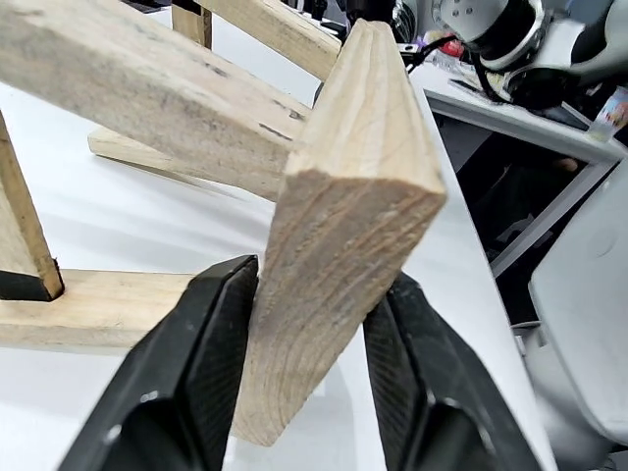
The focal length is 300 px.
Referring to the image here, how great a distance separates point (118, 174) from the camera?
256 mm

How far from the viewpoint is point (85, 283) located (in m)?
0.11

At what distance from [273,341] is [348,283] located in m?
0.03

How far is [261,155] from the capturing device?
3.24 inches

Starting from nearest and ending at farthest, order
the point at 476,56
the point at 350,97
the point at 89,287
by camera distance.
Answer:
the point at 350,97 < the point at 89,287 < the point at 476,56

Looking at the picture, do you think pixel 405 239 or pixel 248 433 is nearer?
pixel 405 239

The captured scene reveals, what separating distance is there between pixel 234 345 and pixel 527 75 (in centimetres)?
37.0

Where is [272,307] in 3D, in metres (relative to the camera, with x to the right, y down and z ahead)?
(-0.011, 0.014, 0.076)

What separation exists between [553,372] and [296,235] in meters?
0.27

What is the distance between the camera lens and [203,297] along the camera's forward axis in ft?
0.22

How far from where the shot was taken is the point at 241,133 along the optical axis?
7.9cm

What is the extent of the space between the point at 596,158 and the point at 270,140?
1168mm

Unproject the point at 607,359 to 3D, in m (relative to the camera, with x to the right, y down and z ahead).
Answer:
(0.192, 0.071, 0.193)

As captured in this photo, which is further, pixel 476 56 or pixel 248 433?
pixel 476 56

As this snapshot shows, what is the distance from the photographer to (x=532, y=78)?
0.948 ft

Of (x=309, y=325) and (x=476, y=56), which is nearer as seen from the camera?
(x=309, y=325)

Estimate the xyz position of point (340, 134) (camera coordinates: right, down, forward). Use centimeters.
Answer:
(0.5, -2.6, 6.6)

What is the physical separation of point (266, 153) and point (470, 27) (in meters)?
0.31

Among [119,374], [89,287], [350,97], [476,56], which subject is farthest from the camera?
[476,56]

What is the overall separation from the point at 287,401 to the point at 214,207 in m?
0.20

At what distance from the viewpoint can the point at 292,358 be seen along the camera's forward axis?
8.8cm

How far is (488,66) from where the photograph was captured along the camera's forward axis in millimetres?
304

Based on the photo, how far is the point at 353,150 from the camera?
0.06m
